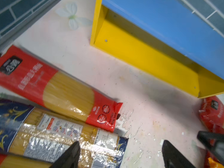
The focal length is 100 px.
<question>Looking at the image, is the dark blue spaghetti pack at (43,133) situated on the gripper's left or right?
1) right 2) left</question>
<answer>2</answer>
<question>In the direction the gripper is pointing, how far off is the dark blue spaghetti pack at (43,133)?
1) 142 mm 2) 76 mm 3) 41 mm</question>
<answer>2</answer>
